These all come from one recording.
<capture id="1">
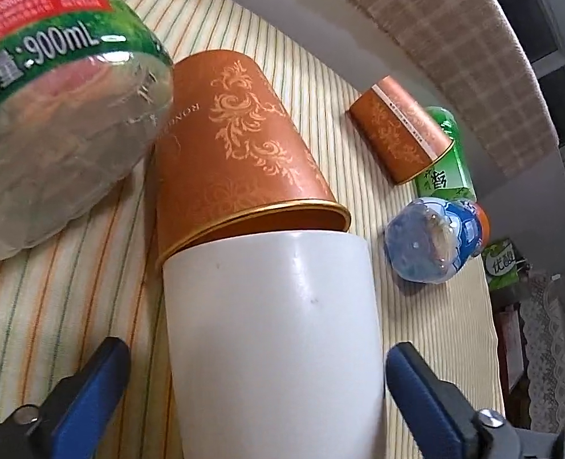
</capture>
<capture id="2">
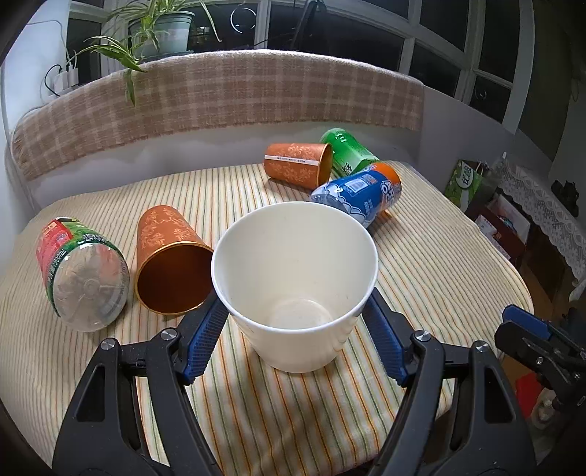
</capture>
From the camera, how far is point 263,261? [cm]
13.5 centimetres
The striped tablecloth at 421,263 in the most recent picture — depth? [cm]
23.7 centimetres
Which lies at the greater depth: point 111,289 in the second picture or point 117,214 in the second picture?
point 117,214 in the second picture
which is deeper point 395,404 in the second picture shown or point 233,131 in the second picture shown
point 233,131 in the second picture shown
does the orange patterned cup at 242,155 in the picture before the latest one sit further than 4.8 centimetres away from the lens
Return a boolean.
true
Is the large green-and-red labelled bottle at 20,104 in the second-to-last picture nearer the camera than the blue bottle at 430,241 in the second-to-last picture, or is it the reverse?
the large green-and-red labelled bottle
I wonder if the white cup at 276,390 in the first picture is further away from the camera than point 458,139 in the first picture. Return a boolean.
false
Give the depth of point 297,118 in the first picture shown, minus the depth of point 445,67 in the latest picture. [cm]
-78.3 centimetres
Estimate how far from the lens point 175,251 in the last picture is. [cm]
20.9 centimetres
